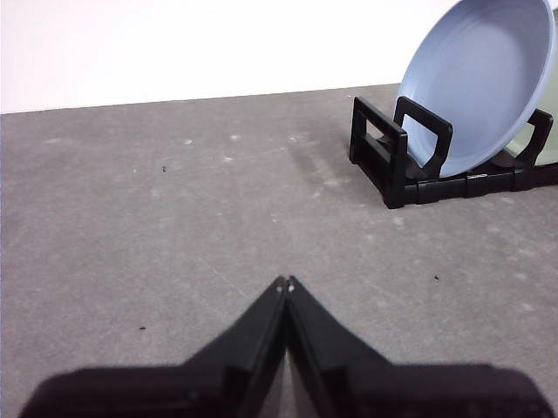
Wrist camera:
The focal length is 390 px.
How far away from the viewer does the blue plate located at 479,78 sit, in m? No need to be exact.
0.41 m
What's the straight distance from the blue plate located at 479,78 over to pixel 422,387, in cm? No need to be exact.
43 cm
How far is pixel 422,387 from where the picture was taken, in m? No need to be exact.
0.05 m
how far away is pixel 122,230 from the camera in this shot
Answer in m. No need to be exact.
0.36 m
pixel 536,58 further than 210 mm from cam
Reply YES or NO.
YES
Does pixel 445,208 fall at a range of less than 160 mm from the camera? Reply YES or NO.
NO
